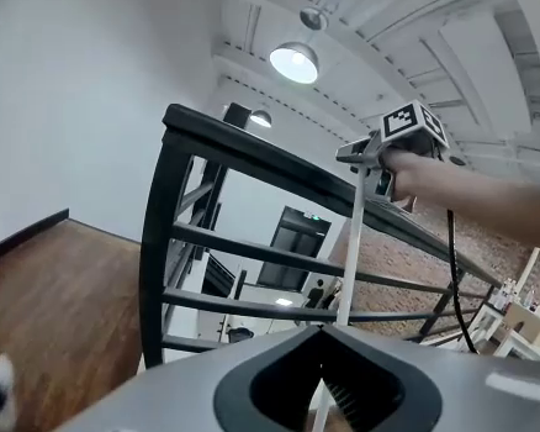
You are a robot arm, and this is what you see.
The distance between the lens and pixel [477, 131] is 66.2 inches.
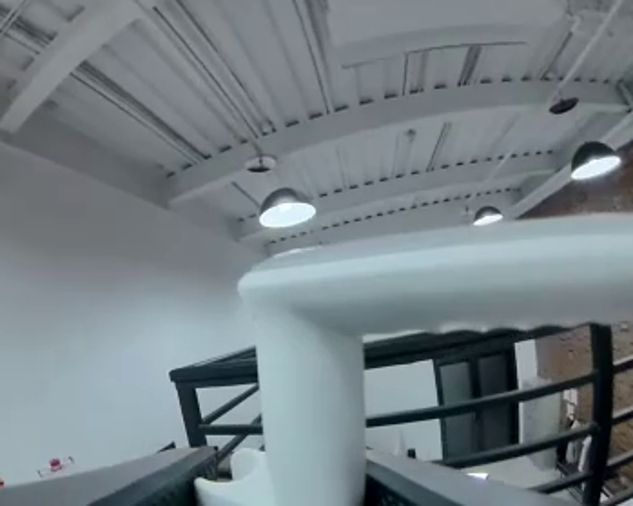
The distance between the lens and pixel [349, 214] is 234.9 inches.
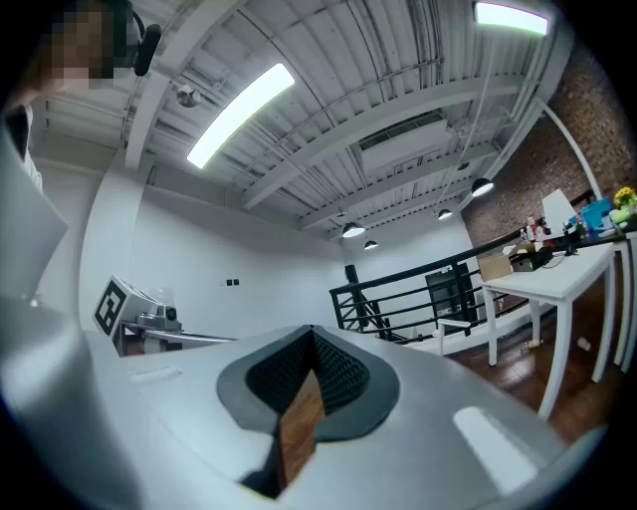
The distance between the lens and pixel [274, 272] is 118.0 inches.
